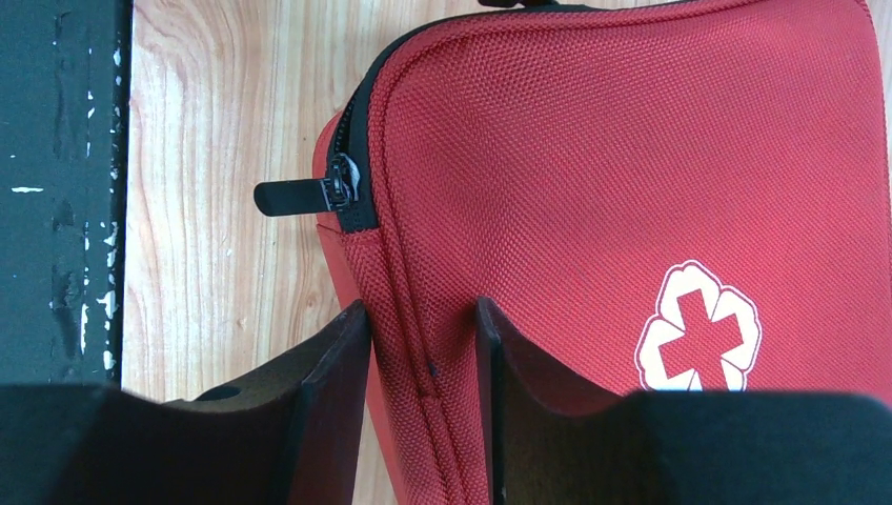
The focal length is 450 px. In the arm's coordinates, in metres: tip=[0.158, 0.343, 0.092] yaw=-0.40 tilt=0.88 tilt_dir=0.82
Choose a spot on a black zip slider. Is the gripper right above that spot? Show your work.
Black zip slider: at (307, 195)
Going straight down, the gripper lands at: (423, 308)
Offset right in the image ~ -0.038 m
Offset up in the image ~ 0.036 m
Image right, in the arm's axes = (cos(yaw), sin(yaw)) = (cos(-0.40), sin(-0.40)) = (0.921, -0.389)
Image up, in the arm's axes = (-sin(yaw), cos(yaw)) = (0.389, 0.921)
Move = offset right * image right + offset up * image up = -0.038 * (0.921, -0.389) + 0.036 * (0.389, 0.921) = (-0.021, 0.048) m
New position = tip + move = (0.158, 0.343) + (-0.021, 0.048) = (0.137, 0.391) m
Distance to move = sqrt((-0.021)**2 + 0.048**2) = 0.052 m
Lined up (within 0.02 m)? 0.052 >= 0.02, so no
